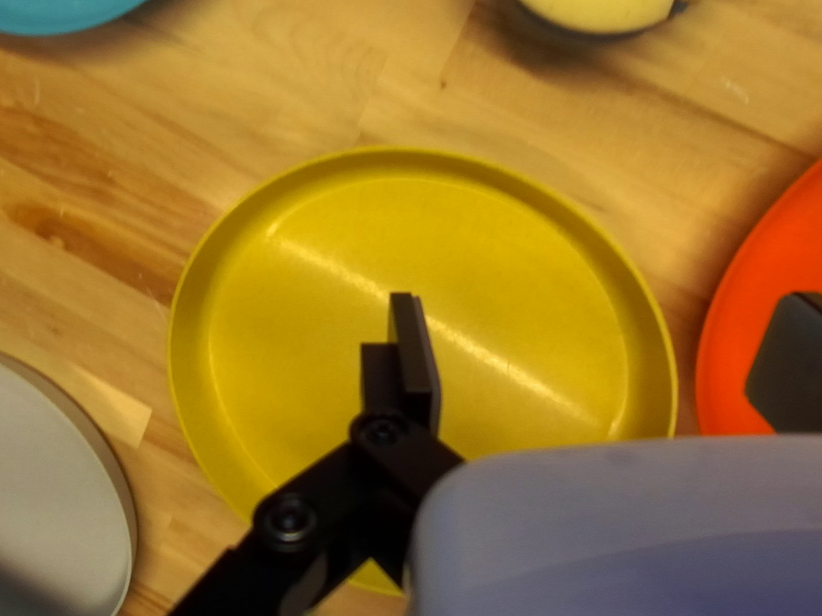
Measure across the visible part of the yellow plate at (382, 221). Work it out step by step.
True span ≈ 23.4 cm
Edges: (169, 360), (633, 268)
Apparent span = sqrt((633 - 169)^2 + (360 - 268)^2) = 473 px
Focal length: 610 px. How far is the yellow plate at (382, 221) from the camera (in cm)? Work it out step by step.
Distance from the camera = focal length * true span / apparent span = 610 * 23.4 / 473 = 30.2 cm
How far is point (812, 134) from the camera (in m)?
0.241
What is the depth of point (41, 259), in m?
0.361
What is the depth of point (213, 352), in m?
0.343
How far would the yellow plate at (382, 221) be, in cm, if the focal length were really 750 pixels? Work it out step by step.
Distance from the camera = focal length * true span / apparent span = 750 * 23.4 / 473 = 37.1 cm
